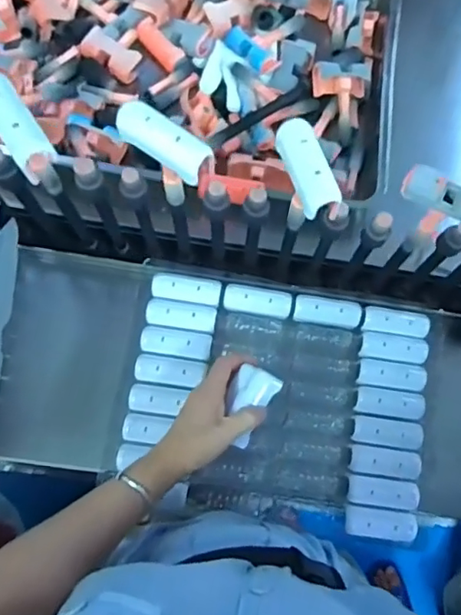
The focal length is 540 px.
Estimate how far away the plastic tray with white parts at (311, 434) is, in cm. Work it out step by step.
Edges: (129, 389), (423, 441)
Actual size ≈ 33.0 cm
Size in pixels = √((423 − 129)² + (441 − 389)²) = 299 px
Distance = focal length × actual size / size in pixels = 540 × 33.0 / 299 = 59.6 cm
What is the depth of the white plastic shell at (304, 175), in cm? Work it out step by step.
Edges: (286, 120), (323, 207)
Actual size ≈ 7.4 cm
Size in pixels = √((323 − 286)² + (207 − 120)²) = 95 px
Distance = focal length × actual size / size in pixels = 540 × 7.4 / 95 = 42.1 cm
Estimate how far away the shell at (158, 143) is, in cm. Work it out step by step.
Edges: (118, 110), (201, 167)
Actual size ≈ 7.8 cm
Size in pixels = √((201 − 118)² + (167 − 110)²) = 101 px
Distance = focal length × actual size / size in pixels = 540 × 7.8 / 101 = 41.7 cm
